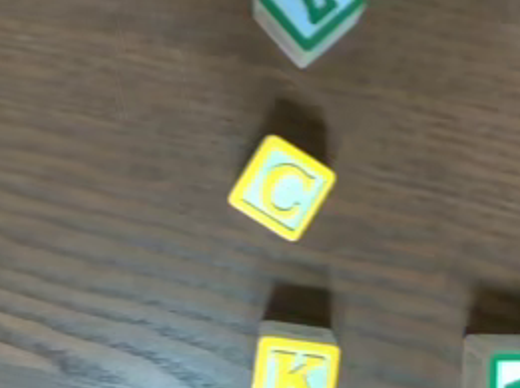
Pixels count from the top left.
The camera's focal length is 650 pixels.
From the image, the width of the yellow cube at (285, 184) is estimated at 3.1 centimetres.
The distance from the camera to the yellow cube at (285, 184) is 23.6 centimetres.
